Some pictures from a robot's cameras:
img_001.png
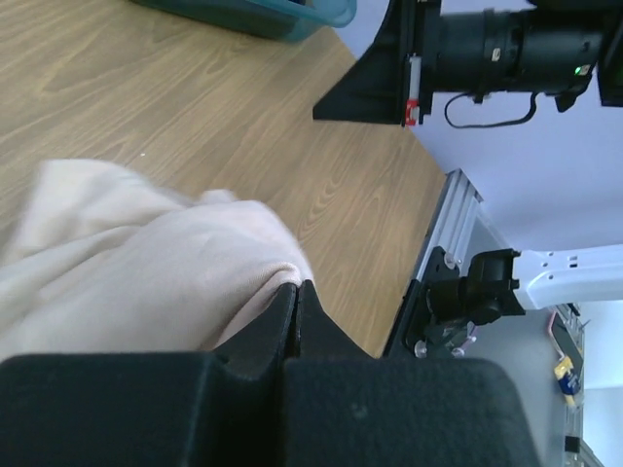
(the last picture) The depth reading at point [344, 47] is 63.9 cm.
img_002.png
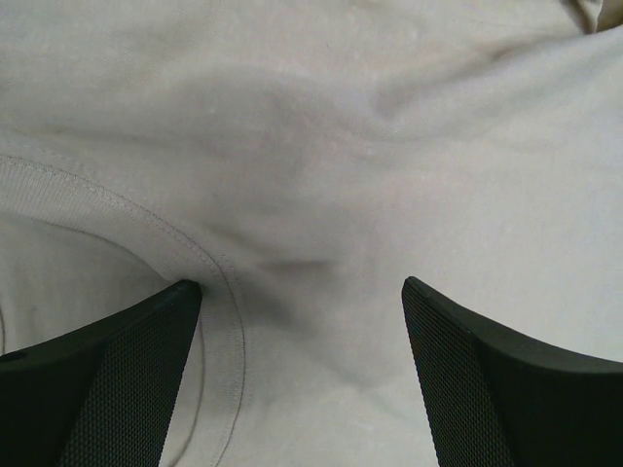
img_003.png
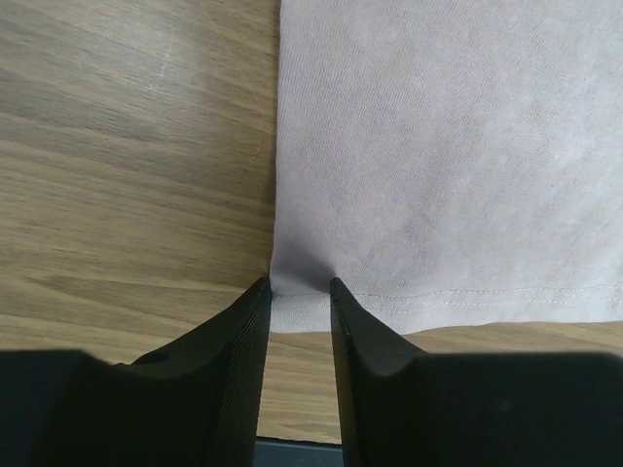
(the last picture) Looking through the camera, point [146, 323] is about 15.9 cm away.
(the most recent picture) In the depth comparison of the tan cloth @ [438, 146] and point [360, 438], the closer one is point [360, 438].
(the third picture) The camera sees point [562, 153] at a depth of 12.3 cm.
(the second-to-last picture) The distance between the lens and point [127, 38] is 12.5 cm.
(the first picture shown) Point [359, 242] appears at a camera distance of 54.0 cm.
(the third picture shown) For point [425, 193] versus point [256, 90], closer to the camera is point [256, 90].
